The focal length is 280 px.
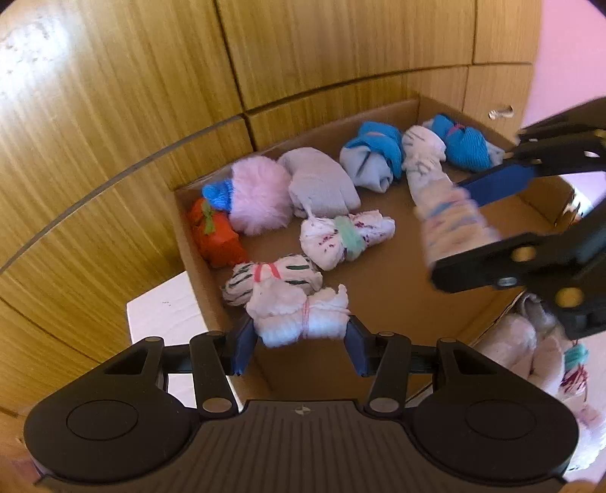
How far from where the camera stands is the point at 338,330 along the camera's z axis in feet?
0.452

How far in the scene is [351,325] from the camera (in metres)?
0.130

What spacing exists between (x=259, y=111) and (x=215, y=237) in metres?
0.121

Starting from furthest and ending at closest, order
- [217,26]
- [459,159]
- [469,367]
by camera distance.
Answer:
[459,159]
[217,26]
[469,367]

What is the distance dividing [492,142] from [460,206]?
19.3 cm

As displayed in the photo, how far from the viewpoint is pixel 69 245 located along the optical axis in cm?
20.5

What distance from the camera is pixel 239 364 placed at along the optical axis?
0.102 metres

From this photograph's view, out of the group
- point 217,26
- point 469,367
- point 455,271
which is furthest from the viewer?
point 217,26

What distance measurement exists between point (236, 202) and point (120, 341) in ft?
0.929

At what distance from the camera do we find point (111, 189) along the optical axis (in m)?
0.201

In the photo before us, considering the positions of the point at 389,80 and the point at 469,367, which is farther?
the point at 389,80

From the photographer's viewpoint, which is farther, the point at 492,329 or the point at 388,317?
the point at 388,317

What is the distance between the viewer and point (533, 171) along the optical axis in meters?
0.105

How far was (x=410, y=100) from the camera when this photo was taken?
28.9 centimetres

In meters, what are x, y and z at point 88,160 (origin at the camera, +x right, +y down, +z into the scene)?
(-0.173, -0.082, 0.171)

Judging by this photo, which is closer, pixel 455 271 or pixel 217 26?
pixel 455 271

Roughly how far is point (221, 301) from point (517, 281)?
6.91 inches

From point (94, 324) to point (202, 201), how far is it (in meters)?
0.222

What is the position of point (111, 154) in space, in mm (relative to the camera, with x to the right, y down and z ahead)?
(-155, -87, 180)

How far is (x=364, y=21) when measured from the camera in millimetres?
193

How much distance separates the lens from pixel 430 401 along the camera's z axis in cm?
6.0

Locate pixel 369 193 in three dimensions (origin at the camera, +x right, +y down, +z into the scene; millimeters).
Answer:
(62, -63, 252)
